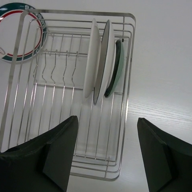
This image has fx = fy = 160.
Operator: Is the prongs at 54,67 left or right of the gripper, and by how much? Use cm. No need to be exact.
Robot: Left: 17 cm
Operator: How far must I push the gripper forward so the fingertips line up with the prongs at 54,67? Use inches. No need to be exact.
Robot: 13 in
